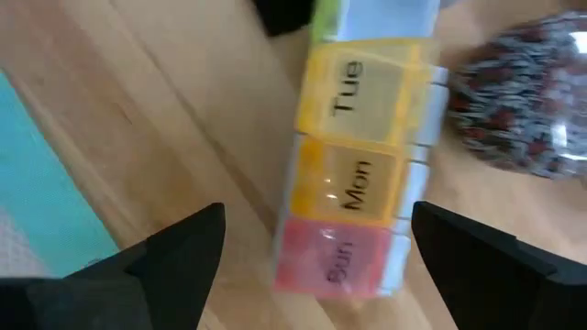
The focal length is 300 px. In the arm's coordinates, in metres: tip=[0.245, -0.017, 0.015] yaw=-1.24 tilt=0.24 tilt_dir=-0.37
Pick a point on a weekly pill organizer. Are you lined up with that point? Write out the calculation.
Weekly pill organizer: pixel (373, 97)
Spot straight below the gripper: (322, 216)
Gap right in the image ~ 0.014 m
Gap up in the image ~ 0.042 m
Image right, in the arm's axes = (cos(yaw), sin(yaw)) = (cos(-1.24), sin(-1.24)) = (0.325, -0.946)
Image up, in the arm's axes = (-sin(yaw), cos(yaw)) = (0.946, 0.325)
Move = gap right * image right + gap up * image up = 0.014 * (0.325, -0.946) + 0.042 * (0.946, 0.325) = (0.044, 0.000) m
New position = tip + move = (0.245, -0.017) + (0.044, 0.000) = (0.289, -0.017) m
Distance to move = sqrt(0.044**2 + 0.000**2) = 0.044 m
Lined up (within 0.02 m)? 0.044 >= 0.02, so no
